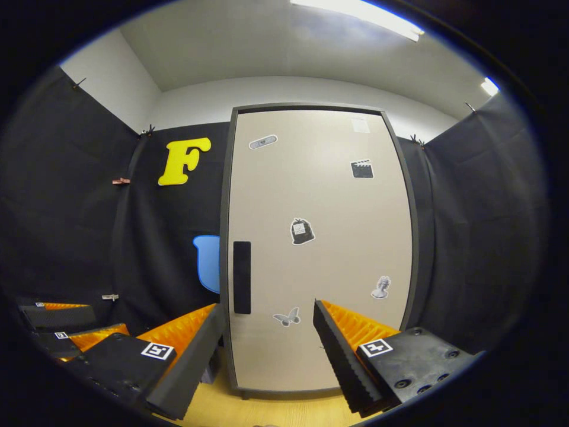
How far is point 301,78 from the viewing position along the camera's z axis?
1273 mm

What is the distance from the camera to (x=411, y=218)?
0.307 meters

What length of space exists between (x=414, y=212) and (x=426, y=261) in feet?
2.827

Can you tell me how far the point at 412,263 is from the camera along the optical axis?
0.951ft

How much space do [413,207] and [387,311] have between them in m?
0.228

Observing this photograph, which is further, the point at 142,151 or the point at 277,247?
the point at 142,151

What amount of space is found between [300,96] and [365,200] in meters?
1.307

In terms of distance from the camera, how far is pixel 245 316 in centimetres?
31.0

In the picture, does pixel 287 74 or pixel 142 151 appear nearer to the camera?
pixel 142 151

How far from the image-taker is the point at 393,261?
30.0 centimetres

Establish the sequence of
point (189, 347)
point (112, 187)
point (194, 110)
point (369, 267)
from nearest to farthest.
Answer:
point (189, 347) → point (369, 267) → point (112, 187) → point (194, 110)

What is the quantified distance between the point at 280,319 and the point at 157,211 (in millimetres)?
888

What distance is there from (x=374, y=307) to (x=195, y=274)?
0.808 metres

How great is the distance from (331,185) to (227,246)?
9.17 inches

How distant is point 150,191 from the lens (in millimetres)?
863

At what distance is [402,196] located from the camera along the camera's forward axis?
0.318 m

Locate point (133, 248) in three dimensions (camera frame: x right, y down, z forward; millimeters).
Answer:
(-822, 218, 789)

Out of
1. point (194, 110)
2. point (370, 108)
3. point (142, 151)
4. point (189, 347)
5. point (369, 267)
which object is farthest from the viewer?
point (194, 110)

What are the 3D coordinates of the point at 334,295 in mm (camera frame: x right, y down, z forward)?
(93, 163, 304)

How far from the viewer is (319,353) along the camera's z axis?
0.287m

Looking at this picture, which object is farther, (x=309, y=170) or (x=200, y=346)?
(x=309, y=170)

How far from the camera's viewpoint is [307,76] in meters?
1.284

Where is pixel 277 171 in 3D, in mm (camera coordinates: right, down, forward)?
(-12, -93, 360)
